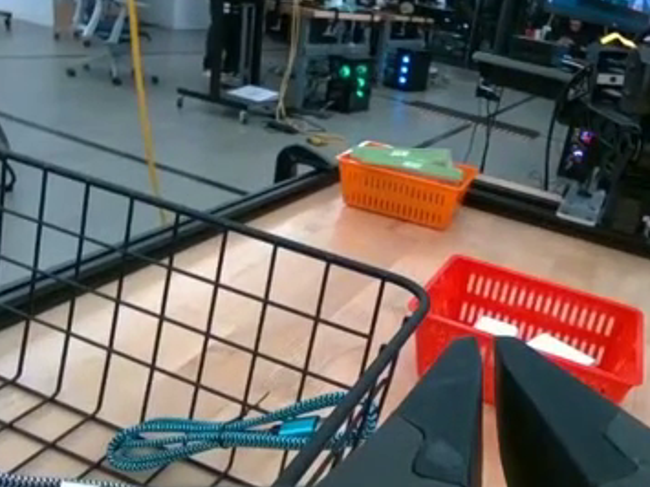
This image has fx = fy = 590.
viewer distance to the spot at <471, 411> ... 7.4 cm
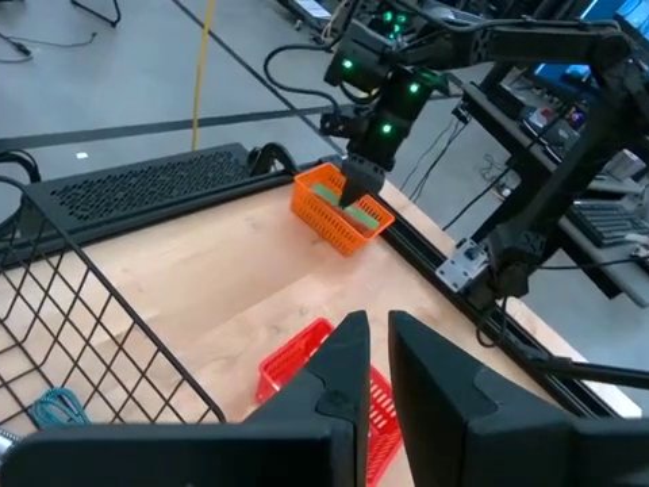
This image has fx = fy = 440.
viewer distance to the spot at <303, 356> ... 51.7 cm
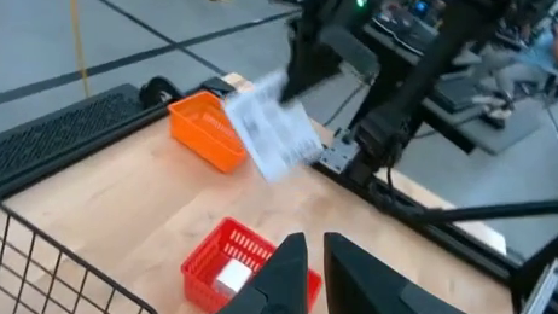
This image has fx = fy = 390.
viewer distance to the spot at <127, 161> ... 60.5 cm
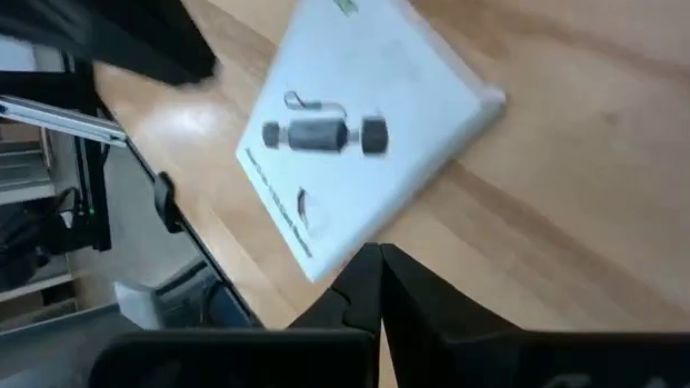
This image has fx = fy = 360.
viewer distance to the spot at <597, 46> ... 9.1 cm
